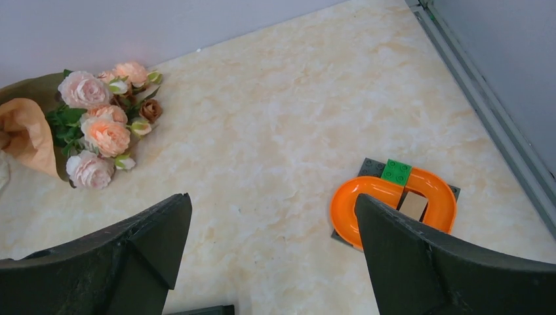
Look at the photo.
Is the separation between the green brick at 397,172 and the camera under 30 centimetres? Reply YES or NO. NO
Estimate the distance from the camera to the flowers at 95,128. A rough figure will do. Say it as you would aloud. Forty-seven centimetres
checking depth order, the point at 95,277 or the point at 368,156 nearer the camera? The point at 95,277
